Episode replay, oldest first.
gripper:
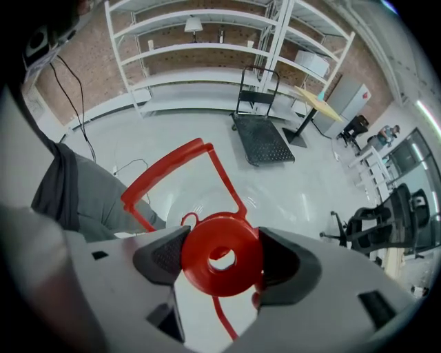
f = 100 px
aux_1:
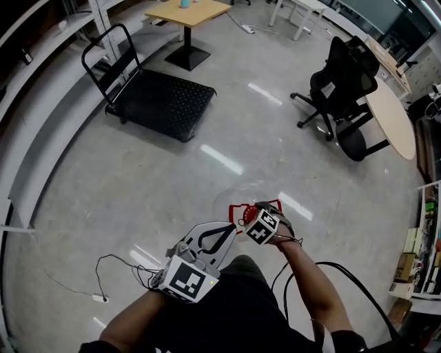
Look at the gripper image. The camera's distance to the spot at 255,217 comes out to 0.94m.
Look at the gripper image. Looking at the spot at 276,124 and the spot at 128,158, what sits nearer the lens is the spot at 128,158.
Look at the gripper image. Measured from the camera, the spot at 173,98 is 1.51m away.
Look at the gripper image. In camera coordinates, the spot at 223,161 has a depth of 1.20m.
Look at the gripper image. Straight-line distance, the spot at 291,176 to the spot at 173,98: 2.29m.
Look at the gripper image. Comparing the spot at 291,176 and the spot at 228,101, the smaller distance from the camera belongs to the spot at 291,176.
